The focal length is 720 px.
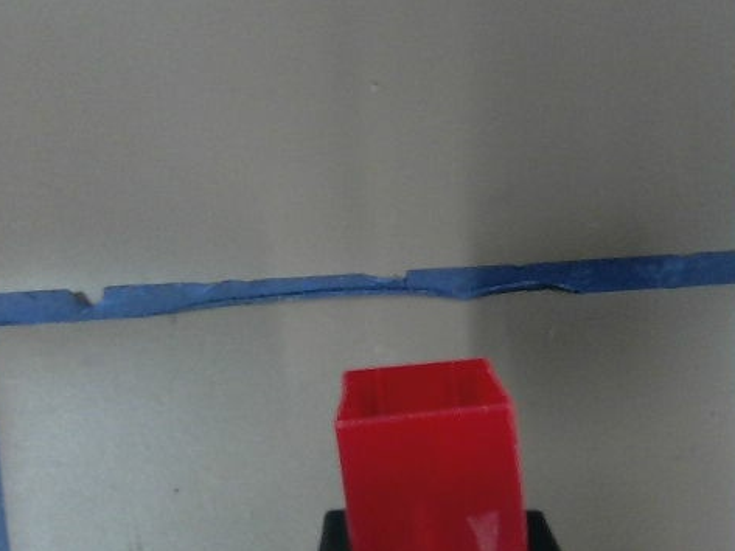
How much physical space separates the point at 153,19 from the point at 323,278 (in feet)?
0.29

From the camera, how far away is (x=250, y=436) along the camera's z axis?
0.22 m

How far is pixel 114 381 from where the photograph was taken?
21.6 centimetres

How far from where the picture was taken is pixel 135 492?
0.719 ft

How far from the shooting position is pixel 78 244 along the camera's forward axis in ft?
0.70

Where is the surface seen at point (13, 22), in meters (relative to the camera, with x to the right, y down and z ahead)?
(-0.100, -0.072, 0.208)

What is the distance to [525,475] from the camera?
0.22 metres

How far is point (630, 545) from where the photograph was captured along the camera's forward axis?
0.22 m

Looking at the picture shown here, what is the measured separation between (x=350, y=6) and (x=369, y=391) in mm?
115

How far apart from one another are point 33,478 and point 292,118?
0.439 ft

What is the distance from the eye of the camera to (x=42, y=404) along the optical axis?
21.7 centimetres

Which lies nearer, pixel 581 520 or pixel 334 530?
pixel 334 530

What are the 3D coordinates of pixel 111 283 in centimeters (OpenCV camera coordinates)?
(-7.5, 0.2, 21.4)

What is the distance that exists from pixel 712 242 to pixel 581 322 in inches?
1.76

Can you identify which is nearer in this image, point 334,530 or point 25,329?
point 334,530

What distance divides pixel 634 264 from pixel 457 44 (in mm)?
83

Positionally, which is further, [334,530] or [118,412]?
[118,412]

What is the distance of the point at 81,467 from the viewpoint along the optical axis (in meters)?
0.22

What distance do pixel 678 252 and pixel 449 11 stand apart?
3.81 inches

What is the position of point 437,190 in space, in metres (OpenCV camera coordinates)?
(0.020, -0.025, 0.211)

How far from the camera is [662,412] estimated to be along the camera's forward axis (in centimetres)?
21.6
